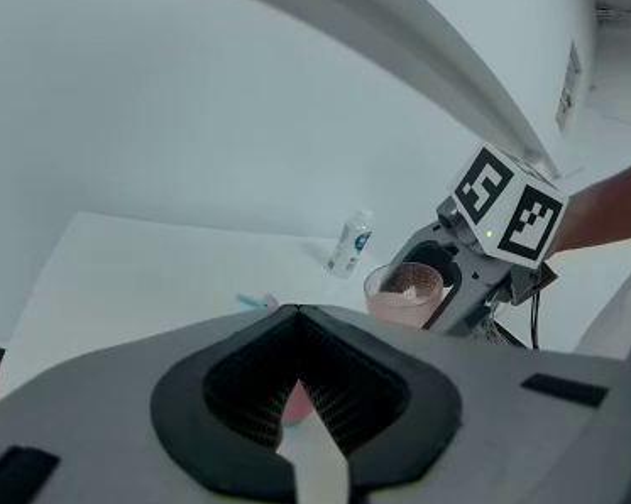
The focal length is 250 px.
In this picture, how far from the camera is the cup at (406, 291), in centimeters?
From where the picture was taken, the cup at (406, 291) is about 29.4cm away.

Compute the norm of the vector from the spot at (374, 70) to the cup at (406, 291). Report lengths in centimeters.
A string stretched from the spot at (374, 70) to the cup at (406, 291) would measure 64.5cm.

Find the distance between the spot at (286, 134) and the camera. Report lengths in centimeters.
In camera coordinates, the spot at (286, 134) has a depth of 60.3cm.

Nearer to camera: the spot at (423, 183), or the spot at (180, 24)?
Comparing the spot at (423, 183) with the spot at (180, 24), the nearer to the camera is the spot at (180, 24).

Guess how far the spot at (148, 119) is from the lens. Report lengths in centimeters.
The depth of the spot at (148, 119) is 43.5cm.

